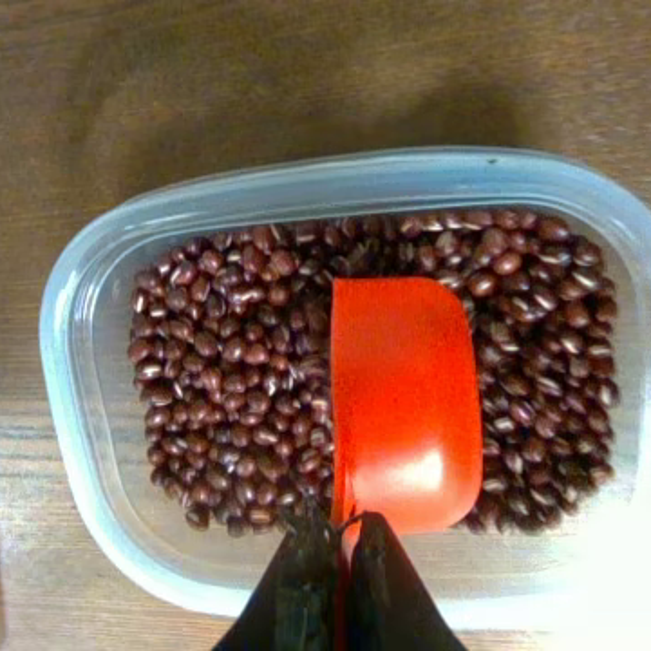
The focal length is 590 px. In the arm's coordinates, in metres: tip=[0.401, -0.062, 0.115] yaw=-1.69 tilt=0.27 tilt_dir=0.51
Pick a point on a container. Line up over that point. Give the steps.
Container: pixel (503, 579)
Where the gripper would land: (366, 485)
Gap right in the image ≈ 0.031 m
Gap up in the image ≈ -0.044 m
Image right, in the arm's axes = (cos(yaw), sin(yaw)) = (cos(-1.69), sin(-1.69)) = (-0.119, -0.993)
Image up, in the arm's axes = (-sin(yaw), cos(yaw)) = (0.993, -0.119)
Move = gap right · image right + gap up · image up = 0.031 · (-0.119, -0.993) + (-0.044) · (0.993, -0.119) = (-0.047, -0.026) m
New position = tip + move = (0.401, -0.062) + (-0.047, -0.026) = (0.354, -0.088) m
Length of the move = √((-0.047)² + (-0.026)²) = 0.054 m
Lined up before the move (within 0.02 m)? 0.054 ≥ 0.02, so no
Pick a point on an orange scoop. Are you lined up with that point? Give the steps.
Orange scoop: pixel (405, 404)
Where the gripper would land: (366, 485)
Gap right in the image ≈ 0.006 m
Gap up in the image ≈ 0.015 m
Image right, in the arm's axes = (cos(yaw), sin(yaw)) = (cos(-1.69), sin(-1.69)) = (-0.119, -0.993)
Image up, in the arm's axes = (-sin(yaw), cos(yaw)) = (0.993, -0.119)
Move = gap right · image right + gap up · image up = 0.006 · (-0.119, -0.993) + 0.015 · (0.993, -0.119) = (0.014, -0.008) m
New position = tip + move = (0.401, -0.062) + (0.014, -0.008) = (0.415, -0.070) m
Length of the move = √(0.014² + (-0.008)²) = 0.016 m
Lined up (within 0.02 m)? 0.016 < 0.02, so yes
